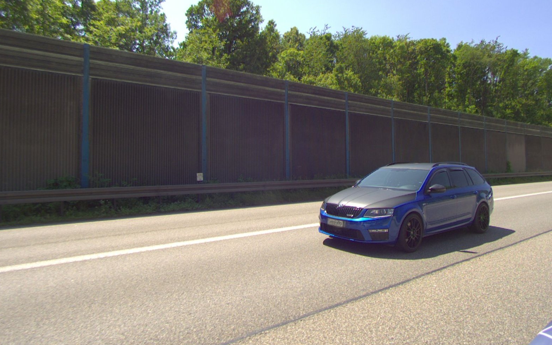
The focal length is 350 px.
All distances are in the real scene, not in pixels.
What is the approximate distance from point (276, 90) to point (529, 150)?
28.8m

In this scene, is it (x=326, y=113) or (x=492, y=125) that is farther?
(x=492, y=125)

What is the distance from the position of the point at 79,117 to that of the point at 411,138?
17817 millimetres

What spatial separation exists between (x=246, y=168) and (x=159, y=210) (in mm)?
4543

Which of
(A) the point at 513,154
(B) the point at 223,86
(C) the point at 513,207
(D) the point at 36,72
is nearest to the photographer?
(D) the point at 36,72

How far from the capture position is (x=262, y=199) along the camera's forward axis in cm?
1252

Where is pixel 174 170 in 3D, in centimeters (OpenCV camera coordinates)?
(-360, -7, 1238)

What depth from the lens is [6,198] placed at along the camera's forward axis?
8.46 metres

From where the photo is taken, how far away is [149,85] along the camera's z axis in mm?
11875

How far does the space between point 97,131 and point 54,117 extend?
1213 mm

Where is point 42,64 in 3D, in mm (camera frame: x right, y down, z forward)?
(-6863, -3047, 10036)

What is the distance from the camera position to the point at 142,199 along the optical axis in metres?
11.3

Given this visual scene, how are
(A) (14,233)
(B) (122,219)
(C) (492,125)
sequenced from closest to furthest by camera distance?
1. (A) (14,233)
2. (B) (122,219)
3. (C) (492,125)

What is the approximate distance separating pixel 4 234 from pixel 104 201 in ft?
11.4

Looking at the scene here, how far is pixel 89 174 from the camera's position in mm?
10797

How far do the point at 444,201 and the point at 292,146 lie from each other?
31.5 ft

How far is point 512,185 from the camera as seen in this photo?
21871mm

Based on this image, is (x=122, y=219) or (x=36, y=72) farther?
(x=36, y=72)

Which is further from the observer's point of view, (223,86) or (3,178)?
(223,86)

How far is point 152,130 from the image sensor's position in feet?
39.2

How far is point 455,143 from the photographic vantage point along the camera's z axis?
24511 millimetres

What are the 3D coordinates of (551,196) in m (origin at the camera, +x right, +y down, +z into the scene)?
(11.74, 0.97, 15.24)

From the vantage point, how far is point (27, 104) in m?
9.74
